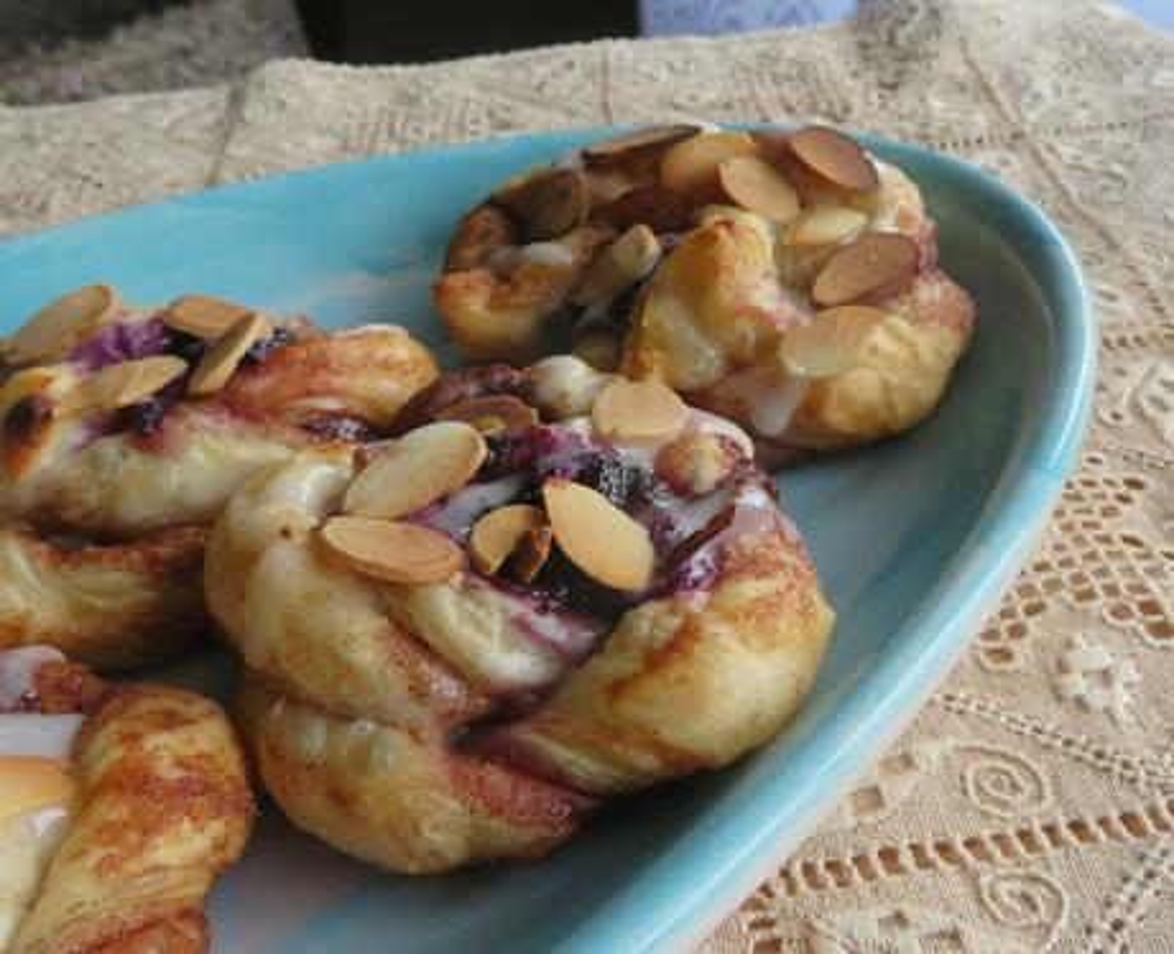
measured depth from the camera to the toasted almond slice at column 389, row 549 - 29.6cm
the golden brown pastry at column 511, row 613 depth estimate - 29.3cm
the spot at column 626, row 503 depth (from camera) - 30.7cm
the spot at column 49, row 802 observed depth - 29.0cm
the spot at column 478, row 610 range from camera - 29.2cm
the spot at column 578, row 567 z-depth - 29.6cm
